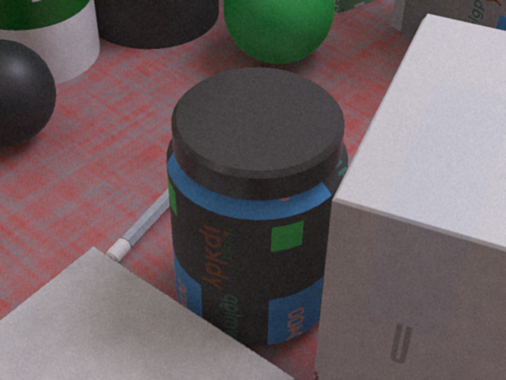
Judging by depth only, is the jar @ [254, 200] nearer to the viewer than the spot at [303, 5]? Format: JSON
Answer:
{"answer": true}
Which has the larger depth value, the spot at [188, 36] or the spot at [251, 71]? Format: JSON
Answer:
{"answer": "spot at [188, 36]"}
Compute the depth of the spot at [188, 213] in camera coordinates. Give it in metres. Format: JSON
Answer:
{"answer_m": 0.331}
How much further from the camera does the spot at [61, 44] appear to be than the spot at [165, 329]? Give it in metres. Format: JSON
Answer:
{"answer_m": 0.146}
Estimate how far from the lens the spot at [122, 327] is. Give it in metres. Format: JSON
Answer:
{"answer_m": 0.352}
Length of the straight line joining the spot at [303, 5] and the jar @ [254, 200]? Give it in metres. Format: JSON
Answer:
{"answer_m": 0.203}
dist the spot at [61, 44] to the spot at [251, 71]? Give it in metres. Format: JSON
Answer:
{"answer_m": 0.188}
